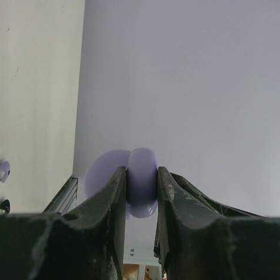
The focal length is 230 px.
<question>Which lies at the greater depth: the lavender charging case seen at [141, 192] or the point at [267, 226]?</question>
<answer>The farther one is the lavender charging case seen at [141, 192].</answer>
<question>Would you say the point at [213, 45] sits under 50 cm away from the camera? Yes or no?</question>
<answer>No</answer>
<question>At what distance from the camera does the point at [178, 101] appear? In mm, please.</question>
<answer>Around 773 mm.</answer>
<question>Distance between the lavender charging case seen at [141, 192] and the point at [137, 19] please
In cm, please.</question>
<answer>Just about 71.7 cm.</answer>
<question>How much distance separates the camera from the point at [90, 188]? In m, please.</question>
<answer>Roughly 0.155 m.</answer>
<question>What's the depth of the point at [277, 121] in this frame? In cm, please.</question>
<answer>Approximately 78.2 cm.</answer>
